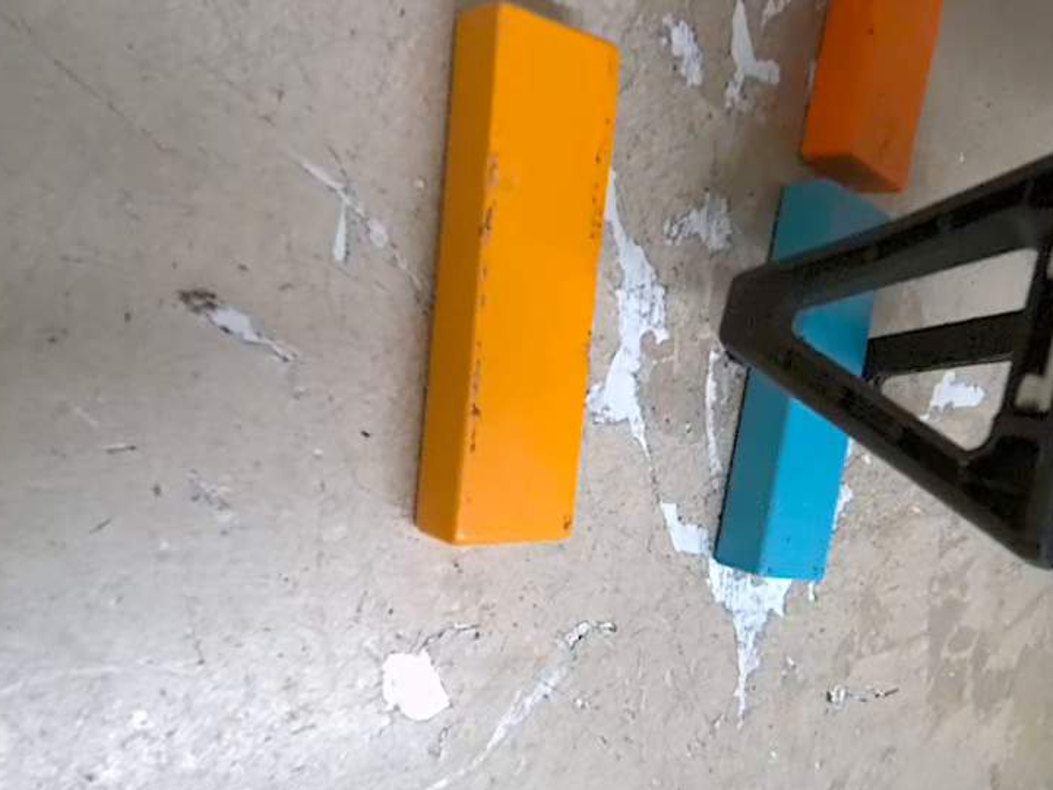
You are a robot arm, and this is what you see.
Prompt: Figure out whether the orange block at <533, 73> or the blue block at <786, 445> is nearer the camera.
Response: the orange block

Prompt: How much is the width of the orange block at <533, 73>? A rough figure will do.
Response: 30 mm

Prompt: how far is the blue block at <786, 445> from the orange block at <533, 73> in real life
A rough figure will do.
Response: 104 mm

